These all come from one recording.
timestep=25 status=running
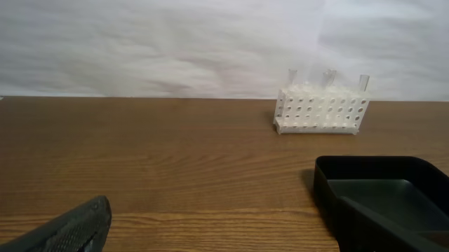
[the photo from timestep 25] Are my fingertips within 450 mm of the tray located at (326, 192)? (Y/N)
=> Y
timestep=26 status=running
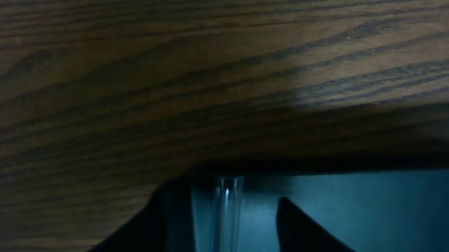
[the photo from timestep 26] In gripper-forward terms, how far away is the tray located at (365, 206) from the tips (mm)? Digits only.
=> 30
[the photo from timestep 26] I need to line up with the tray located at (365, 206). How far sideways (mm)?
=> 85 right
